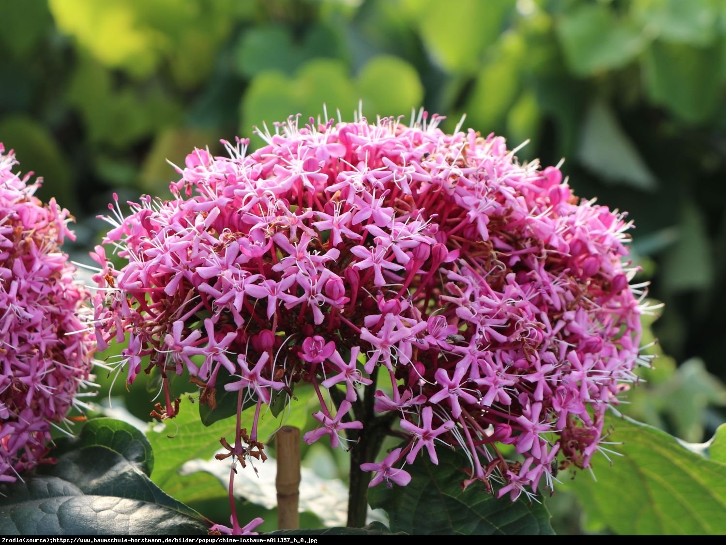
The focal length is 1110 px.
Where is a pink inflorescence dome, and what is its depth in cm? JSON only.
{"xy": [386, 293], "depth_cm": 29.7}
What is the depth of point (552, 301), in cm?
30.6
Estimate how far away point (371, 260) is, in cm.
28.8
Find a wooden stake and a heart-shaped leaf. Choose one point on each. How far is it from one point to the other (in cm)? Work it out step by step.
Wooden stake: pixel (287, 477), depth ≈ 33.1 cm
Heart-shaped leaf: pixel (454, 504), depth ≈ 31.4 cm
Offset across the image ≈ 4.9 cm
Depth offset = 33.1 − 31.4 = 1.7 cm
Straight-line distance = √(offset across the image² + depth offset²) = √(4.9² + 1.7²) = 5.2 cm
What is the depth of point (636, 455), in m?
0.357
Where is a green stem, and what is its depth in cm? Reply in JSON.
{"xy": [364, 452], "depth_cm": 32.4}
